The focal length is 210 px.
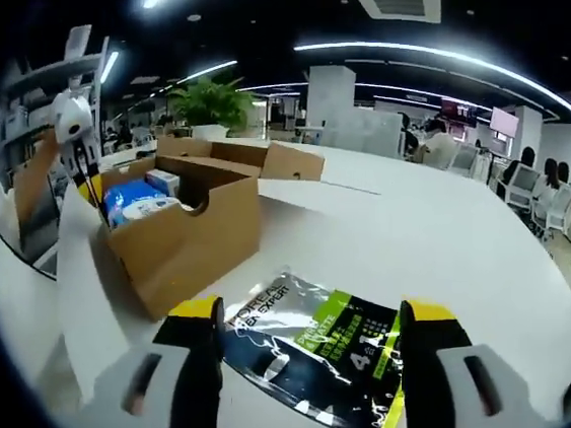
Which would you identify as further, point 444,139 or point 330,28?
point 330,28

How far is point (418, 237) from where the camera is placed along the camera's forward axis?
28.2 cm

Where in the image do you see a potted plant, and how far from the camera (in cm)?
[210,103], 72.2 cm

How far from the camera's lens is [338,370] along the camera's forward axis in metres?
0.118

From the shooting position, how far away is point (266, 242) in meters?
0.276

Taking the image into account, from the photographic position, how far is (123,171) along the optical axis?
0.315 m

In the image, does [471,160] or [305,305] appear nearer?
[305,305]

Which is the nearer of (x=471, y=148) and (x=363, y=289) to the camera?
(x=363, y=289)

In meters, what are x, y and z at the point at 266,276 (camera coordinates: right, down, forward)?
(-0.021, 0.065, 0.217)

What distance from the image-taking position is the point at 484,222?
318 millimetres

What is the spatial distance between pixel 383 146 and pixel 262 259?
1012 millimetres

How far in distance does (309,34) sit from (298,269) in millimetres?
4124

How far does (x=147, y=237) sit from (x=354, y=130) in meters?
1.169

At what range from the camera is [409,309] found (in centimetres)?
8.5

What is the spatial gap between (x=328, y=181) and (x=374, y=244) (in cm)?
28.6

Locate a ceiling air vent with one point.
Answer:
(398, 0)

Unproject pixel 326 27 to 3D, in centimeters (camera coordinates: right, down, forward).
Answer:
(58.4, -305.6, 244.7)

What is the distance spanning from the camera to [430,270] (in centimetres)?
21.2

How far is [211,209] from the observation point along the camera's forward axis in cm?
17.9
